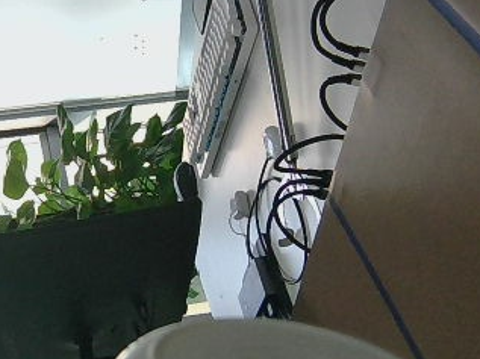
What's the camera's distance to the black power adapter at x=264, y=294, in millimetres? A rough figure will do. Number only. 1049
